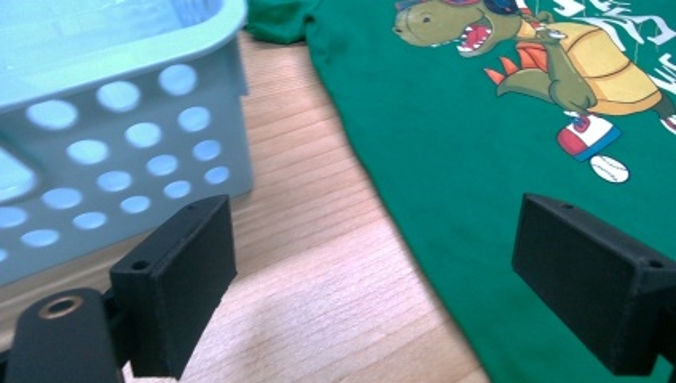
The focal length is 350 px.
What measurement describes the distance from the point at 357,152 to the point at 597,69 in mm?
172

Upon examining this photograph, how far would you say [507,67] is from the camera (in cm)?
21.3

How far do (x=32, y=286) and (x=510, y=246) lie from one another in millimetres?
189

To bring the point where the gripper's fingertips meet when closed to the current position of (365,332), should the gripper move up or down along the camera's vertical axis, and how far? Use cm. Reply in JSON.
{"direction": "down", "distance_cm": 4.4}

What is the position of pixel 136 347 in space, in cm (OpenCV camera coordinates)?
(-3.7, 2.8, 6.3)

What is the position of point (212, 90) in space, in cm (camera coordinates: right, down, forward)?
(-3.7, -3.0, 10.1)

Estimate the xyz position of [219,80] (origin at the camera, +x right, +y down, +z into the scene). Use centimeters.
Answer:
(-3.4, -3.2, 10.0)

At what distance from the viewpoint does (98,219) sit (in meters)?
0.121

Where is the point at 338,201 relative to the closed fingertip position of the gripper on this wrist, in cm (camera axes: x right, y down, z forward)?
(-0.9, -0.3, 4.3)

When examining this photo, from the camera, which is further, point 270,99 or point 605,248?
point 270,99

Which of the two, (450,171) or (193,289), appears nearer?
(193,289)

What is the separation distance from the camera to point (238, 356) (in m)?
0.121

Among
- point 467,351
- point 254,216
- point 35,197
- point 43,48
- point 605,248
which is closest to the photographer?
point 605,248

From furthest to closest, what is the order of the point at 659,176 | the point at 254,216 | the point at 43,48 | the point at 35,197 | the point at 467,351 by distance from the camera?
1. the point at 43,48
2. the point at 659,176
3. the point at 254,216
4. the point at 467,351
5. the point at 35,197

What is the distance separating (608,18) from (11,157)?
34.7 cm

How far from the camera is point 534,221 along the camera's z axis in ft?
0.282

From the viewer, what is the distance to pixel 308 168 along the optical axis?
0.546 feet

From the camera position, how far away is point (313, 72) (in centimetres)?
20.6

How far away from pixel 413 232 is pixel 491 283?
0.036 metres

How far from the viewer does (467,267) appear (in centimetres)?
14.1

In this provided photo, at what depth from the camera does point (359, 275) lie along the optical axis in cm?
13.9

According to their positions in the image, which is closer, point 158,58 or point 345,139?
point 158,58

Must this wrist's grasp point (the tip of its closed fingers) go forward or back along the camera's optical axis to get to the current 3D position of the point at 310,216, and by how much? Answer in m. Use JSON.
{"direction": "forward", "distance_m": 0.039}

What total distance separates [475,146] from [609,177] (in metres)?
0.067

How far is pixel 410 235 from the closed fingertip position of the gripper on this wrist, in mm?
42

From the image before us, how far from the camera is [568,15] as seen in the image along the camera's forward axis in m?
0.253

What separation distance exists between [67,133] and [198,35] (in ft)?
0.142
